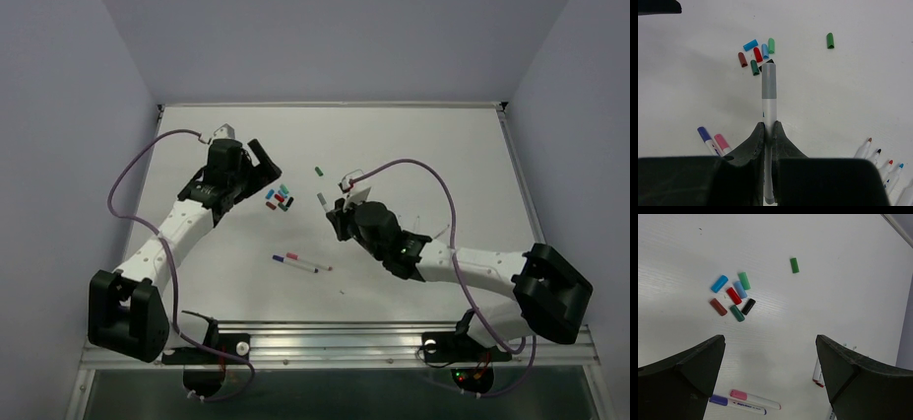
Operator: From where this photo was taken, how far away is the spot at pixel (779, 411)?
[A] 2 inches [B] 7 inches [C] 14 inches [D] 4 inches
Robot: [C] 14 inches
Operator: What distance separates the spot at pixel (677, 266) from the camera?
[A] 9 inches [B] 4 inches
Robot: [A] 9 inches
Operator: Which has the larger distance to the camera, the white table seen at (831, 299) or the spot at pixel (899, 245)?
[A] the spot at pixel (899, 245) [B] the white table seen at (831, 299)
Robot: [A] the spot at pixel (899, 245)
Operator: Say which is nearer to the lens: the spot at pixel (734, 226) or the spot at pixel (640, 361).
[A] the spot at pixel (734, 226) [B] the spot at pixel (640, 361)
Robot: [B] the spot at pixel (640, 361)
